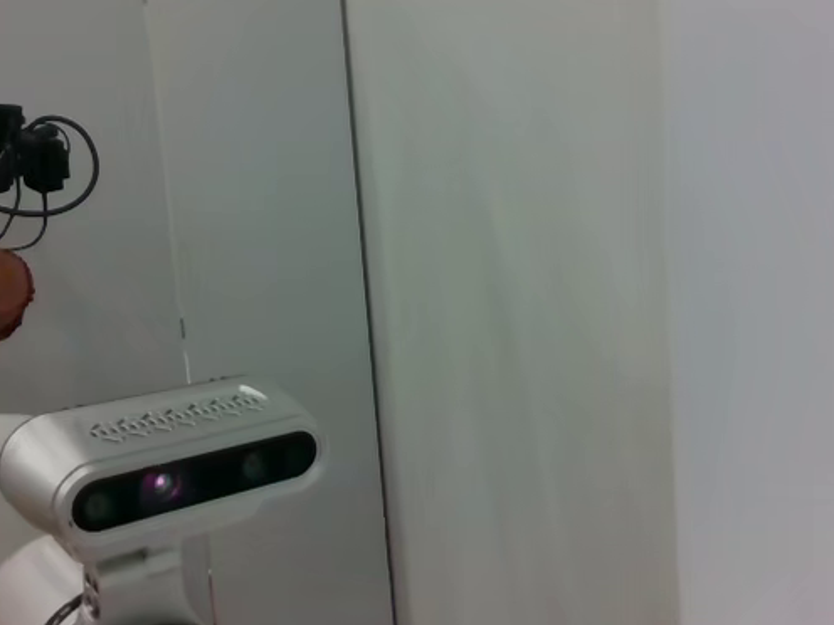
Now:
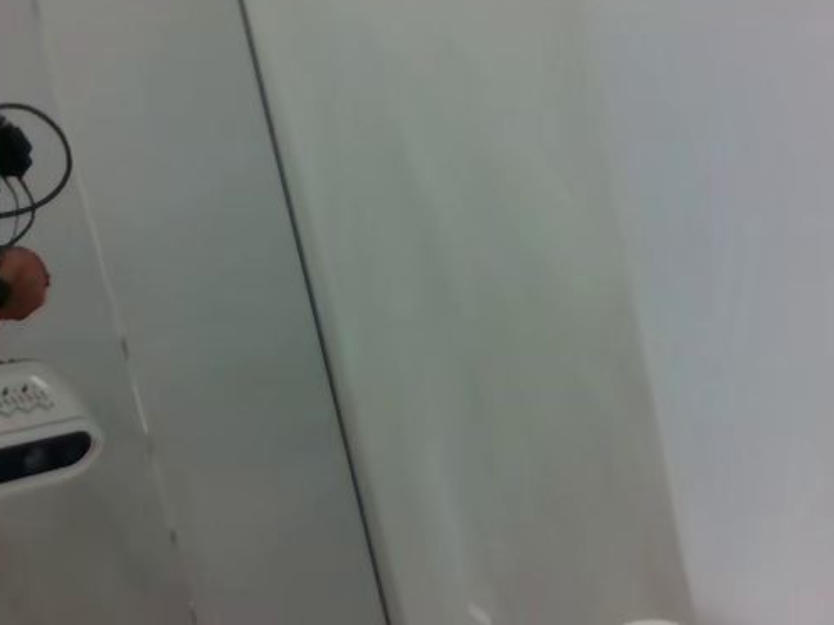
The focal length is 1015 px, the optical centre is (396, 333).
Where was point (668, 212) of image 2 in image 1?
[719, 346]
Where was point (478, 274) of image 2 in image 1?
[533, 326]
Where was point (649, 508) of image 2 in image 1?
[665, 587]
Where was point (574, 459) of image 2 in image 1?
[599, 523]
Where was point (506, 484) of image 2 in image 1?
[530, 530]
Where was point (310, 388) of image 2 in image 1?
[354, 395]
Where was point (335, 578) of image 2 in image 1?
[351, 581]
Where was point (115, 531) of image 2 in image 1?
hidden
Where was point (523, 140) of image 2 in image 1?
[596, 211]
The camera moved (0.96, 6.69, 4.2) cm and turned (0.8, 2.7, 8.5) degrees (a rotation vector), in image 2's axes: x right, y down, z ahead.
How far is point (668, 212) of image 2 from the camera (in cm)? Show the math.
In image 1: (719, 346)
Lens distortion: small
Without the rotation = (719, 346) rotated by (-0.8, -2.7, -8.5) degrees = (667, 316)
Shift in y = 316 - 212 = 104 px
Pixels from centre = 316 - 333 = -17 px
Depth = (focal length * move down - pixels from centre * move ahead) / shift = (1015 * 6.69 - (-17) * 4.2) / 104 = (6790.35 - (-71.4)) / 104 = 6861.75 / 104 = 66.0 cm
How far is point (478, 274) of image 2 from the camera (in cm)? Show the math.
In image 1: (533, 326)
Lens distortion: small
Without the rotation = (533, 326) rotated by (-0.8, -2.7, -8.5) degrees = (483, 324)
Shift in y = 324 - 274 = 50 px
Pixels from centre = 324 - 333 = -9 px
Depth = (focal length * move down - pixels from centre * move ahead) / shift = (1015 * 6.69 - (-9) * 4.2) / 50 = (6790.35 - (-37.8)) / 50 = 6828.15 / 50 = 136.6 cm
